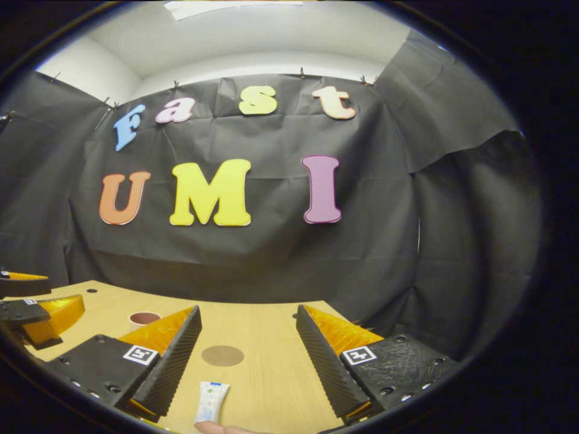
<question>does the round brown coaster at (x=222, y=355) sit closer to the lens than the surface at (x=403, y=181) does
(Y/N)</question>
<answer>Y</answer>
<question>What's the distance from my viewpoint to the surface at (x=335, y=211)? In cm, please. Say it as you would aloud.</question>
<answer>seventy-six centimetres</answer>
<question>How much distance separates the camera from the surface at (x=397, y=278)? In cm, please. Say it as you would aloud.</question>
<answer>seventy-one centimetres</answer>
